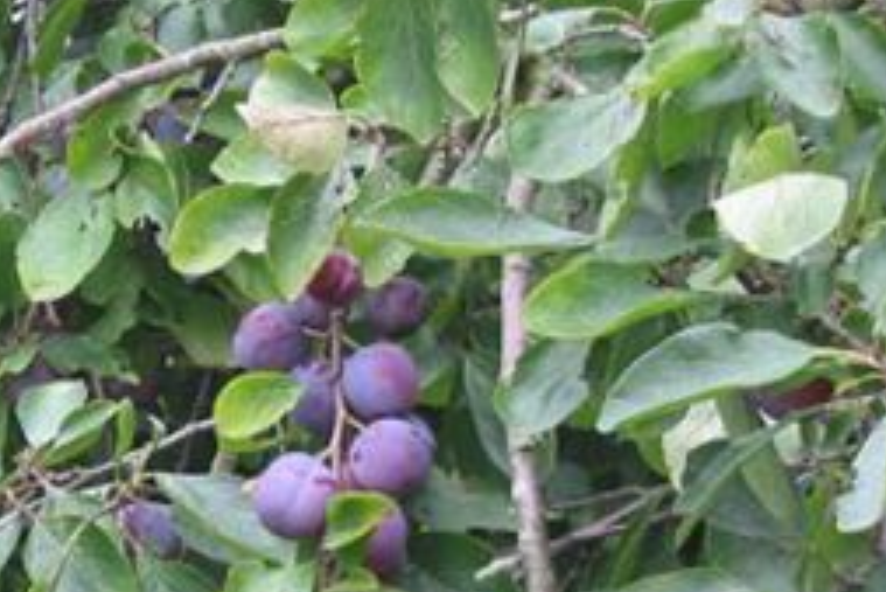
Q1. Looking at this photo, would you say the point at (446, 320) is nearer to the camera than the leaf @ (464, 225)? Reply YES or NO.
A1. NO

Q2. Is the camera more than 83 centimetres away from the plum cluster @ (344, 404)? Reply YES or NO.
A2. YES

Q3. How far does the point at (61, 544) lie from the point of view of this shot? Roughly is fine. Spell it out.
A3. one hundred forty-nine centimetres

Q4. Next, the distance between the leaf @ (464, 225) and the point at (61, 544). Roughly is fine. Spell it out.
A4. nineteen centimetres

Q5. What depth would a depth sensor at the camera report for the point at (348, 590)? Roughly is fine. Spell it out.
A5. one hundred forty-six centimetres

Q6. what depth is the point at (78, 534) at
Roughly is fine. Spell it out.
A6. one hundred forty-eight centimetres

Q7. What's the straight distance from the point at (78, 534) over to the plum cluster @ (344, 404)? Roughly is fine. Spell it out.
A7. nine centimetres

